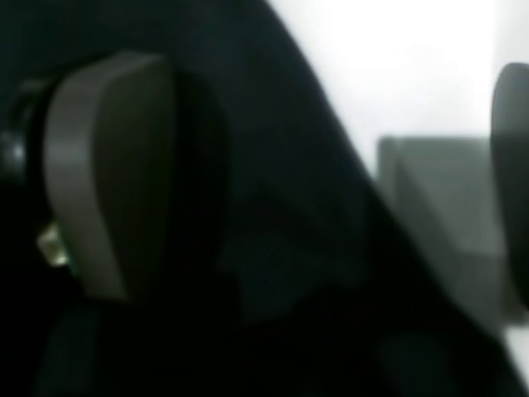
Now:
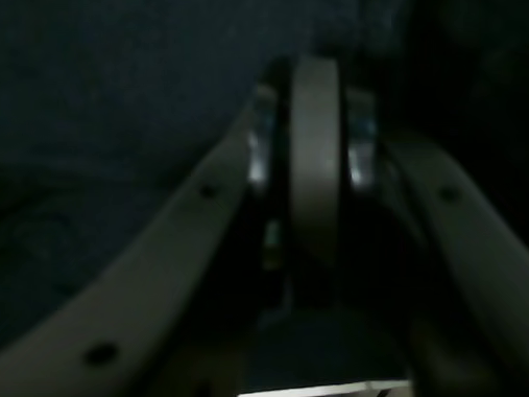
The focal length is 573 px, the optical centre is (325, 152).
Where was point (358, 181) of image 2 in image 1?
moved
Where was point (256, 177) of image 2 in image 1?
on the gripper
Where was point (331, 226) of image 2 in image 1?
on the gripper
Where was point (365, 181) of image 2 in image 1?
moved
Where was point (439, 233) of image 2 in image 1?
on the gripper
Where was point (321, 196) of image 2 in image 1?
moved
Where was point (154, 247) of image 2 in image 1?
on the gripper
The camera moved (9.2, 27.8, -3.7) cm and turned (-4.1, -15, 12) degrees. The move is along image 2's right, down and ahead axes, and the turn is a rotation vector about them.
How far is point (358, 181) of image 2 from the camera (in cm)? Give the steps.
In image 1: it moved, so can't triangulate
Estimated depth ≈ 9.6 cm
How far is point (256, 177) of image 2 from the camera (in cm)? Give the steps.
In image 1: it moves with the camera, so can't triangulate
Estimated depth ≈ 9.1 cm
